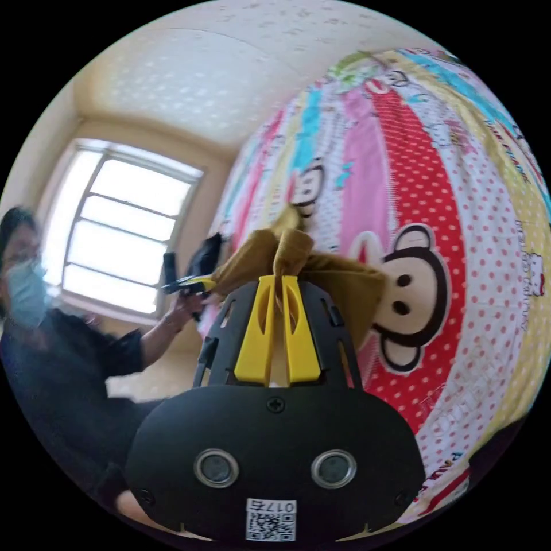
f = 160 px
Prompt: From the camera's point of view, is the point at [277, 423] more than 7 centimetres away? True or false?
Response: false

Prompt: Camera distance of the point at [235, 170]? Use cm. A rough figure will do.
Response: Maybe 104 centimetres.

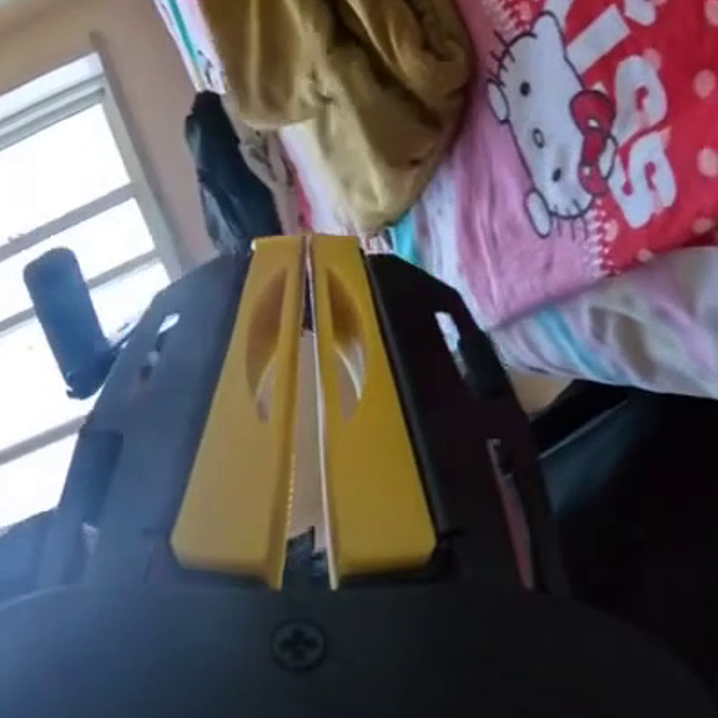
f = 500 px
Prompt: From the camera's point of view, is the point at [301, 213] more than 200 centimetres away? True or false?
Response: false

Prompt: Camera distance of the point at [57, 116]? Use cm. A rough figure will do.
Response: Maybe 162 centimetres.

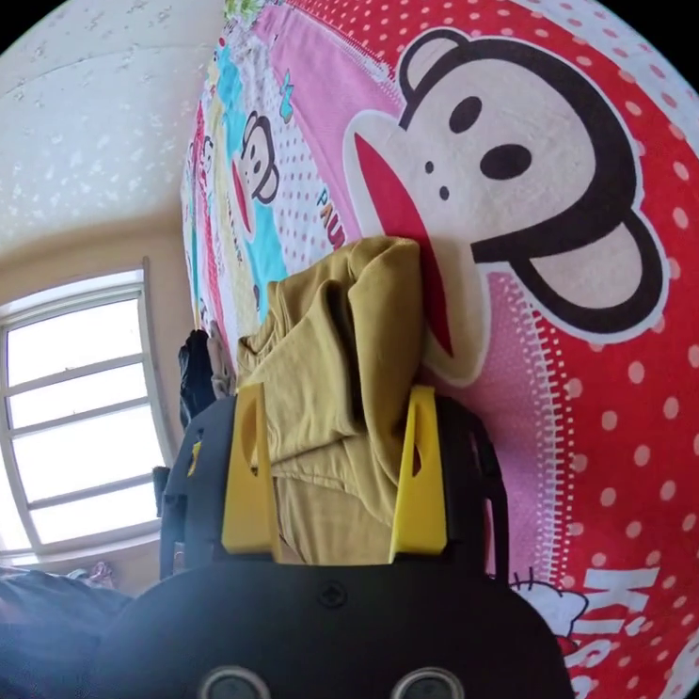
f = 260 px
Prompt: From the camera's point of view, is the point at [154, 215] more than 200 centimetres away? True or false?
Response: false

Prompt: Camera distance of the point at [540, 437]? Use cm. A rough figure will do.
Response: Maybe 8 centimetres.

